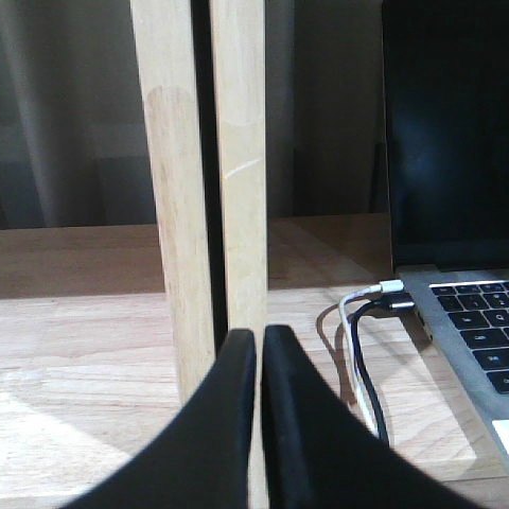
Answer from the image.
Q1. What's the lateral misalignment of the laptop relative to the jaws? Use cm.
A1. 19.4 cm to the right

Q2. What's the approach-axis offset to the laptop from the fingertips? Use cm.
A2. 32.4 cm

